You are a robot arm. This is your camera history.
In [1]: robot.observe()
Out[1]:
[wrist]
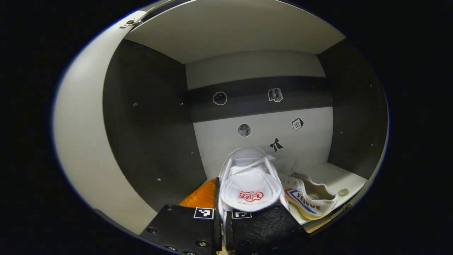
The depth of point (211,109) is 31.3 centimeters.
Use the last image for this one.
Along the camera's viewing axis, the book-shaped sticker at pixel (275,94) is 28.0 centimeters out.
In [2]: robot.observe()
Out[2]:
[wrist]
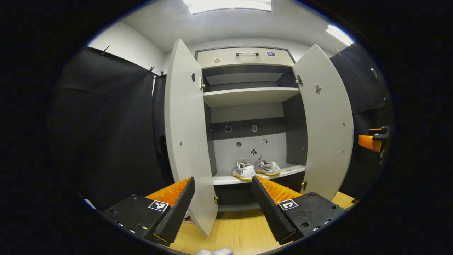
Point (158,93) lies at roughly 91.0 centimeters from the camera.
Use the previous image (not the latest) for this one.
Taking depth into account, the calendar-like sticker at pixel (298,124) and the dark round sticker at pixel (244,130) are 16.4 centimeters apart.
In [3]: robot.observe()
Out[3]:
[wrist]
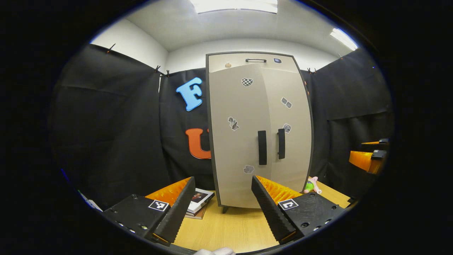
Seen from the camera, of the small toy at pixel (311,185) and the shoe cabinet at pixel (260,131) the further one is the small toy.
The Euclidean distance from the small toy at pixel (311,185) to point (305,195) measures 79.2 centimeters.
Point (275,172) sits 39.7 centimeters from the camera.
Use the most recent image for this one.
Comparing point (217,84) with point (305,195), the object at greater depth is point (217,84).
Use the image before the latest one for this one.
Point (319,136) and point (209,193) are 49.7 centimeters apart.
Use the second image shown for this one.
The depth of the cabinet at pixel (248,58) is 45.2 centimeters.
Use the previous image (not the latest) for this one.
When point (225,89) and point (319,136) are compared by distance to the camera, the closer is point (319,136).
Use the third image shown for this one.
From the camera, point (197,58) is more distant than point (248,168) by 97.6 centimeters.
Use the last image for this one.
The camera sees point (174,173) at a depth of 92.0 centimeters.
